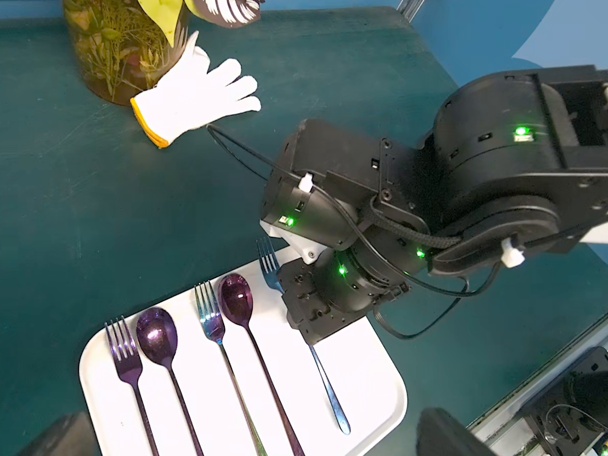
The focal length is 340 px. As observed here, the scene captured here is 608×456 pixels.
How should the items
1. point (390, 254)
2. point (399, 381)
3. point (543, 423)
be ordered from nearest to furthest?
1. point (390, 254)
2. point (399, 381)
3. point (543, 423)

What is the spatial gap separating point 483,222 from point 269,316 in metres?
0.26

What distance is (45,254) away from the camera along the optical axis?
318 millimetres

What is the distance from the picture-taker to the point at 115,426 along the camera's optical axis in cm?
29.0

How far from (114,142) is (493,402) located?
56.1 cm

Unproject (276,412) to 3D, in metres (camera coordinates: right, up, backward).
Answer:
(-0.031, -0.178, -0.354)

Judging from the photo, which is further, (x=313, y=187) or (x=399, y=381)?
(x=399, y=381)

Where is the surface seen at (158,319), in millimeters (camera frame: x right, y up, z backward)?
(-147, -86, -325)

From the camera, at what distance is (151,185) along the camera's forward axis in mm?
393

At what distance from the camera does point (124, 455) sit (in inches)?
11.22

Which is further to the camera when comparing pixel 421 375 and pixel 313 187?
pixel 421 375

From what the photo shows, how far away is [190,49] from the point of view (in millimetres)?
431

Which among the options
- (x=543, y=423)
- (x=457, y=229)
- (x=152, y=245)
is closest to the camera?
(x=457, y=229)

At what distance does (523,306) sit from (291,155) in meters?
0.50

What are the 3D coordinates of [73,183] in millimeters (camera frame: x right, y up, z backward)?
(-266, 47, -355)

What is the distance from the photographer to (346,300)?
27.4 cm

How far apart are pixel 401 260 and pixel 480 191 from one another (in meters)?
0.06

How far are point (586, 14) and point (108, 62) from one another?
0.77 m

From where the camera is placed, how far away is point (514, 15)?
2.369 ft

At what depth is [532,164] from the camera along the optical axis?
0.551 feet

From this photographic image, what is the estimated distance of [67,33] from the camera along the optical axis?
43.0cm

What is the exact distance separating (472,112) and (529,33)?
2.238 feet

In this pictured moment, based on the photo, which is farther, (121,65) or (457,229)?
(121,65)
